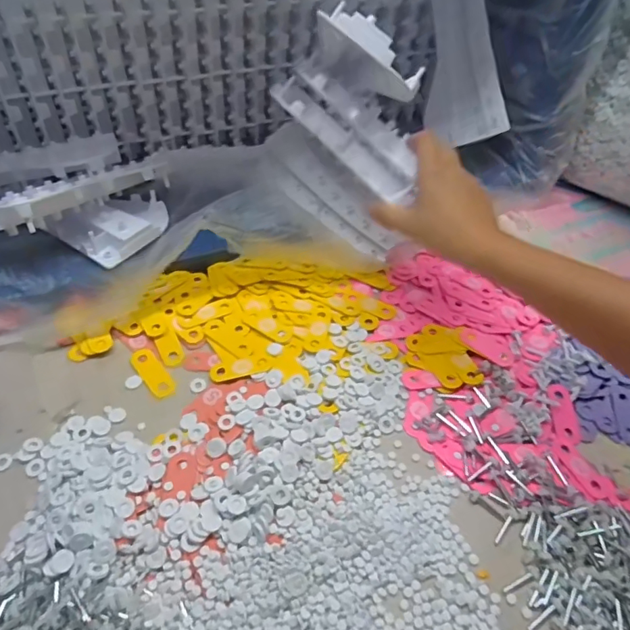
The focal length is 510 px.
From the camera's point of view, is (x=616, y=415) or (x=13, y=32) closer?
(x=616, y=415)

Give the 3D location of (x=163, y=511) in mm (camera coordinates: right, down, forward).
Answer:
(-120, 156, 414)

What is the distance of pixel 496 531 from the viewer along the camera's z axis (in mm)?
420

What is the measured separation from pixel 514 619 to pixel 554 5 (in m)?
0.674

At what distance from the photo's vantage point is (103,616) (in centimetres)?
36.6

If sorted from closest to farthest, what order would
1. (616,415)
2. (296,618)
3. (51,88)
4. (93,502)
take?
(296,618), (93,502), (616,415), (51,88)

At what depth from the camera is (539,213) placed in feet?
2.343

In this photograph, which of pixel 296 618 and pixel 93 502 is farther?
pixel 93 502

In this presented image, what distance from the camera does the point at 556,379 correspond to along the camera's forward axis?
509mm

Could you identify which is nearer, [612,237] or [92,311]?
[92,311]

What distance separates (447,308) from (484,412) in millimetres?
136

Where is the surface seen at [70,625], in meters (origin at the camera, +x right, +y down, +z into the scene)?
(-0.162, 0.206, 0.351)

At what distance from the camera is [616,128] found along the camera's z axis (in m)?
0.663

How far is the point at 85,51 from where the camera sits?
617 millimetres

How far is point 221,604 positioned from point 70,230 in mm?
435

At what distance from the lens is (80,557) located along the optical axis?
391mm

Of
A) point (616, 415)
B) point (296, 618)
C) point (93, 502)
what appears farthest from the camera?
point (616, 415)

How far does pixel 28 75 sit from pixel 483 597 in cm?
72.9

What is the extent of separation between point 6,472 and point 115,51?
0.501 meters

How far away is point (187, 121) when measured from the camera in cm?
73.1

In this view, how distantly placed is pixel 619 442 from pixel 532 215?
35.4cm

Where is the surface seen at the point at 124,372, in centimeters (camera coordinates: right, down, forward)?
(-19.1, 5.7, 51.7)

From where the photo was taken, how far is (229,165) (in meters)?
0.681
